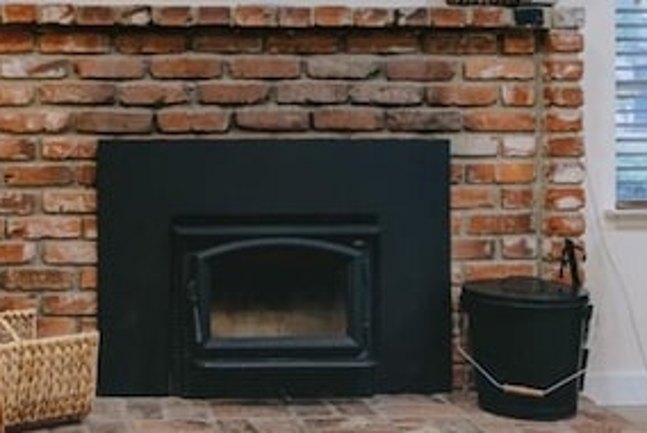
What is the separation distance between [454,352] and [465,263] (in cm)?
28

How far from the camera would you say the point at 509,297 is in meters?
3.06

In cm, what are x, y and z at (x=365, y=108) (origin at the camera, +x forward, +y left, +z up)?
(327, -13, 34)

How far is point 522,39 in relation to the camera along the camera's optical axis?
3.34 m

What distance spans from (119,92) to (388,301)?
3.48ft

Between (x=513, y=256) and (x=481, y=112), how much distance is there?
0.47 metres

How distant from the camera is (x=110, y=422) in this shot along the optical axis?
2884 millimetres

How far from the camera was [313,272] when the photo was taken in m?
3.28

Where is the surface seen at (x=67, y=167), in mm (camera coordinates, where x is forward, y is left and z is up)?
(3092, 789, 149)

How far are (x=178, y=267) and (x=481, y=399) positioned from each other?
0.98 m

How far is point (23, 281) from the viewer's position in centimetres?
308

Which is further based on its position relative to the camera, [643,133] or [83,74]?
[643,133]

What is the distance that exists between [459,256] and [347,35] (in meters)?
0.78

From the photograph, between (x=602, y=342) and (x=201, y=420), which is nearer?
(x=201, y=420)

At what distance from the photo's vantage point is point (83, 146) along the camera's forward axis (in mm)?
3098

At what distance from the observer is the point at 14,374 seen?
2.70 meters

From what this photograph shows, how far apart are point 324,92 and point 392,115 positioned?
0.75 ft

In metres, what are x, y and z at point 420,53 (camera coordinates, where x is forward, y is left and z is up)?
(3.28, -0.30, 0.52)

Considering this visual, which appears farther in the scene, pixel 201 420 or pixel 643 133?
pixel 643 133

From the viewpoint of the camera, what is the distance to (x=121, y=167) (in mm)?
3092

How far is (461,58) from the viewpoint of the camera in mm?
3306
